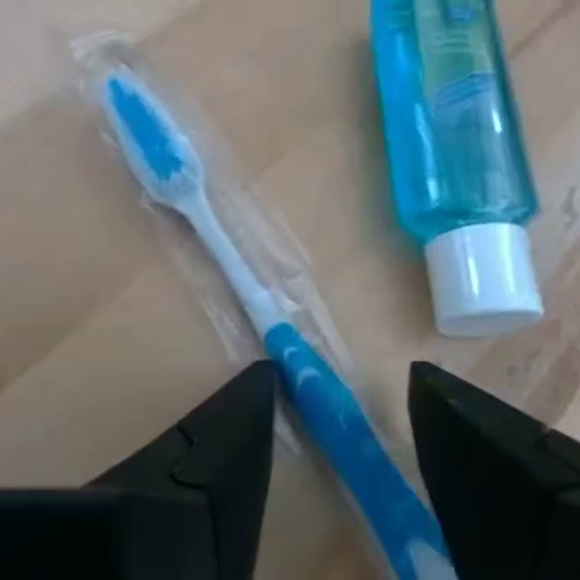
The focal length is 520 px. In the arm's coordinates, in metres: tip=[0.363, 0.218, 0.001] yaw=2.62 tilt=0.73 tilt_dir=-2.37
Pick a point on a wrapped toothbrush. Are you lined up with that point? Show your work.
Wrapped toothbrush: pixel (256, 306)
Going straight down, the gripper lands at: (339, 380)
Gap right in the picture ≈ -0.019 m
Gap up in the picture ≈ 0.013 m
Picture right, in the arm's axes = (cos(yaw), sin(yaw)) = (cos(2.62), sin(2.62)) = (-0.867, 0.498)
Picture up, in the arm's axes = (-sin(yaw), cos(yaw)) = (-0.498, -0.867)
Move = gap right × picture right + gap up × picture up = -0.019 × (-0.867, 0.498) + 0.013 × (-0.498, -0.867) = (0.010, -0.021) m
Goal = tip + move = (0.363, 0.218) + (0.010, -0.021) = (0.373, 0.197) m
Distance to move = √(0.010² + (-0.021)²) = 0.023 m
Lined up (within 0.02 m)? 0.023 ≥ 0.02, so no
